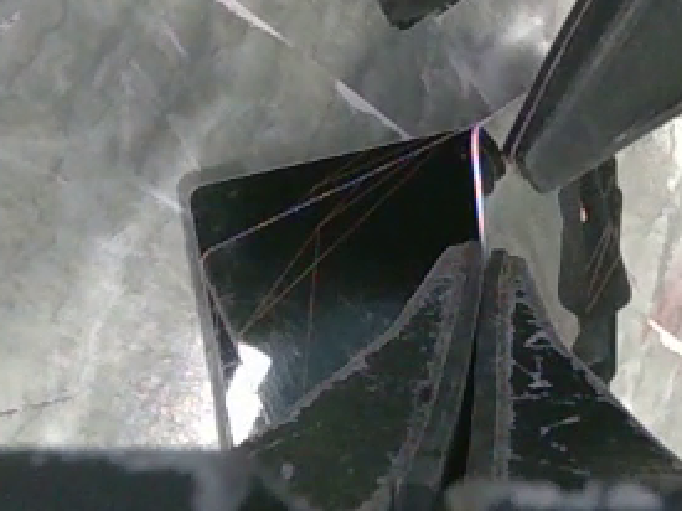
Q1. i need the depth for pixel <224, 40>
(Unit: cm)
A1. ~19.8 cm

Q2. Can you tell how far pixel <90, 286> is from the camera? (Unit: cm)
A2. ~19.7 cm

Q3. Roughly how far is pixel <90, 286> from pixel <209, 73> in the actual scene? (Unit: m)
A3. ~0.043 m

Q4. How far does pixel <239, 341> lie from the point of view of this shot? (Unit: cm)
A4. ~20.6 cm

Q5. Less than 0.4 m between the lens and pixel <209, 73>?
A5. yes

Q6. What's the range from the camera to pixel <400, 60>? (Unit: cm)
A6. ~21.2 cm

